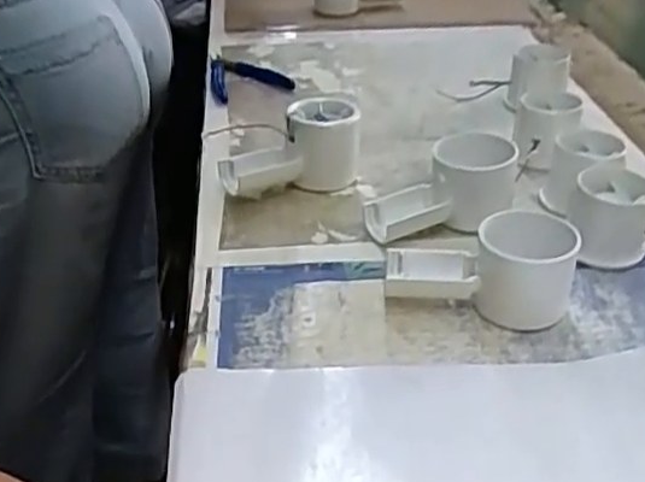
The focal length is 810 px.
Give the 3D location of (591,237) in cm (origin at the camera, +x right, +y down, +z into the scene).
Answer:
(18.3, -0.2, 55.9)

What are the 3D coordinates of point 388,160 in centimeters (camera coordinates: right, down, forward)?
(5.5, -6.7, 68.3)

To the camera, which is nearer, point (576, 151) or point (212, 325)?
point (212, 325)

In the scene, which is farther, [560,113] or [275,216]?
[560,113]

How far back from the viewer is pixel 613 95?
80.1 centimetres

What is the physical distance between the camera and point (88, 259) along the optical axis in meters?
0.793

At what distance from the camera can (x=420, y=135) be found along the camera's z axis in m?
0.735

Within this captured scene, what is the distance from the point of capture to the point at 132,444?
3.739 feet

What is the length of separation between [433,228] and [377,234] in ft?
0.138

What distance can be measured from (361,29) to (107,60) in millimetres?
357

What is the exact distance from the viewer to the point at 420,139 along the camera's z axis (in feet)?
2.395

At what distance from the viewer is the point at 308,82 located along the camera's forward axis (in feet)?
2.716

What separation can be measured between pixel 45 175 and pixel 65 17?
0.136m

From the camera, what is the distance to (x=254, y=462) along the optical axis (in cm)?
39.7

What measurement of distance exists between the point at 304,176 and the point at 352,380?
0.217 metres

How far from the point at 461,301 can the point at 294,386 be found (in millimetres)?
130

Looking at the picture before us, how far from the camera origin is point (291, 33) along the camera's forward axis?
95.9 cm

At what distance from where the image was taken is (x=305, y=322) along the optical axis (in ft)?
1.633

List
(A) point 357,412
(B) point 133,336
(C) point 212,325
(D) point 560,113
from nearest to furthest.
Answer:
1. (A) point 357,412
2. (C) point 212,325
3. (D) point 560,113
4. (B) point 133,336

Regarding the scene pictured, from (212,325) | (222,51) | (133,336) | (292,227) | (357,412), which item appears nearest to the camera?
(357,412)

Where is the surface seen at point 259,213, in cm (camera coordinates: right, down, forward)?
(-4.7, -2.0, 60.9)

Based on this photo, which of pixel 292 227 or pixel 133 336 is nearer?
pixel 292 227
